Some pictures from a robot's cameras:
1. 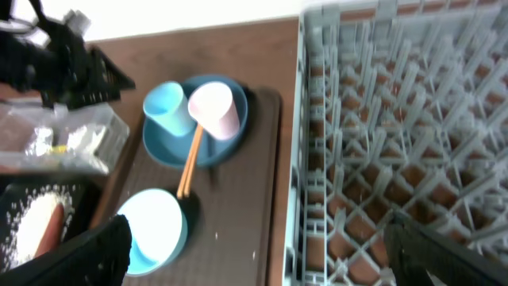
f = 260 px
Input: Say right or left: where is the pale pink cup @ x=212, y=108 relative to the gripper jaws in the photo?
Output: left
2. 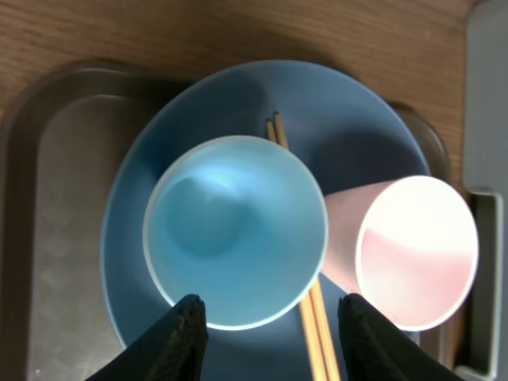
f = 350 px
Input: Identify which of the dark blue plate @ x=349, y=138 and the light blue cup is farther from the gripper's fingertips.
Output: dark blue plate
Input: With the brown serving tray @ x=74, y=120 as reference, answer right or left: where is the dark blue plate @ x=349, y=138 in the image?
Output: right
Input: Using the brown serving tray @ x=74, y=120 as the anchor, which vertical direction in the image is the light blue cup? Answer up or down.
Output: down
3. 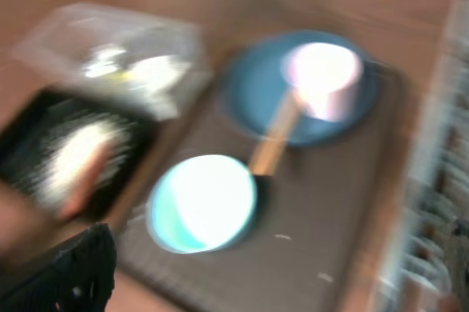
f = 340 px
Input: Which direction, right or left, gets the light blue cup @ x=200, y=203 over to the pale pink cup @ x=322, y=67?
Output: right
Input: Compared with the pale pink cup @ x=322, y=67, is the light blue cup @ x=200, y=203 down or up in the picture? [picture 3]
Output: down
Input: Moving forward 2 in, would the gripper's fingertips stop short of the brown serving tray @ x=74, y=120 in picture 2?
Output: Yes
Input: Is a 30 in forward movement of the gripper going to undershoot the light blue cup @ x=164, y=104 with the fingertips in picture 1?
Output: No
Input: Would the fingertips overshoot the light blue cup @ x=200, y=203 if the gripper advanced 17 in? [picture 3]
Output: Yes
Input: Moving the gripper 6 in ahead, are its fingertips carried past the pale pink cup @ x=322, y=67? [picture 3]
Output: No
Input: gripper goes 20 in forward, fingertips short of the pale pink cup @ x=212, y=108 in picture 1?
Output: No
